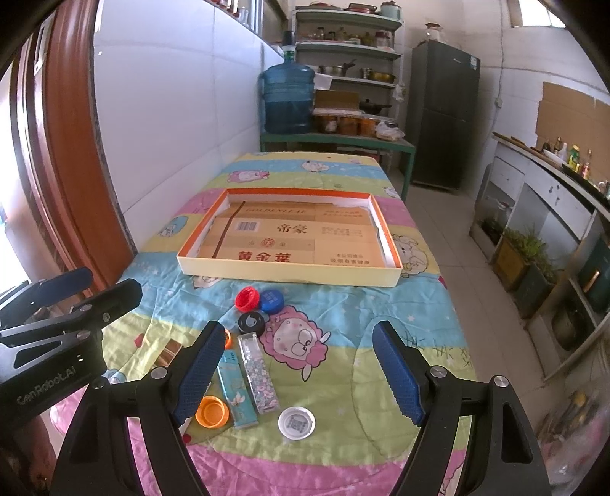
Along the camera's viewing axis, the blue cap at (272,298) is 10.5 inches out.
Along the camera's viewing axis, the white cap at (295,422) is 6.7 inches out.
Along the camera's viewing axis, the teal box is 7.8 inches out.
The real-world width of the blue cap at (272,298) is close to 1.1 inches.
